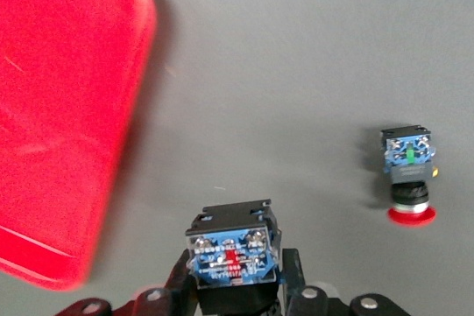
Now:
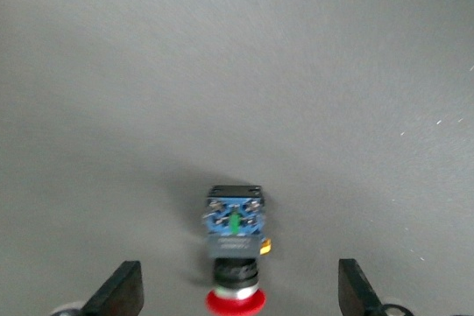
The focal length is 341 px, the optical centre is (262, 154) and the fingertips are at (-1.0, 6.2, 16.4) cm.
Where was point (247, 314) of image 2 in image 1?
[424, 223]
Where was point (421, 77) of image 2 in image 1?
out of view
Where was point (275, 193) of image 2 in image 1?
[433, 129]
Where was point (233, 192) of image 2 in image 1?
[405, 132]
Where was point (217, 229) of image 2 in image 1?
[397, 162]
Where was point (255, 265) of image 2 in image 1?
[426, 186]
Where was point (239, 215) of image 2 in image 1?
[414, 149]
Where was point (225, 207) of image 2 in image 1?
[403, 144]
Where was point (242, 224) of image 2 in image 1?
[416, 155]
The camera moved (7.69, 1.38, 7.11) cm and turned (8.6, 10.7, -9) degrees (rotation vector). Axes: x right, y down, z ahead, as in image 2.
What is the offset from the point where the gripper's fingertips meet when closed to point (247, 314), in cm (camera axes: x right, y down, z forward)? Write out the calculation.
In image 1: (424, 223)
Lens distortion: small
With the camera's turn undone = (424, 223) rotated by (-8.6, -10.7, 9) degrees = (341, 291)
Disparity in x = 341 - 247 = 94 px
Pixels from centre = 341 - 262 = 79 px
Depth = (focal length × move right - pixels from centre × move ahead) / disparity = (341 × 7.69 - 79 × 7.11) / 94 = (2622.29 - 561.69) / 94 = 2060.6 / 94 = 21.9 cm
Right of the camera = (x - centre x) × depth / focal length = (247 - 262) × 21.9 / 341 = -1.0 cm
Down from the camera = (y - centre y) × depth / focal length = (314 - 154) × 21.9 / 341 = 10.3 cm
From the fingertips = (right, down, depth) - fingertips = (-1.0, 10.3, 21.9) - (-1.0, 6.2, 16.4) = (0.0, 4.1, 5.5) cm
If I closed now, would that point be between the fingertips? no
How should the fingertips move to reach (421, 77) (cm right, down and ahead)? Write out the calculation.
In image 1: out of view, so can't triangulate
Depth by eye ≈ 21.8 cm
Right of the camera ≈ 10.3 cm
Down from the camera ≈ -5.0 cm
From the fingertips = (right, down, depth) - fingertips = (10.3, -5.0, 21.8) - (-1.0, 6.2, 16.4) = (11.3, -11.2, 5.4) cm
If I closed now, would that point be between the fingertips? no
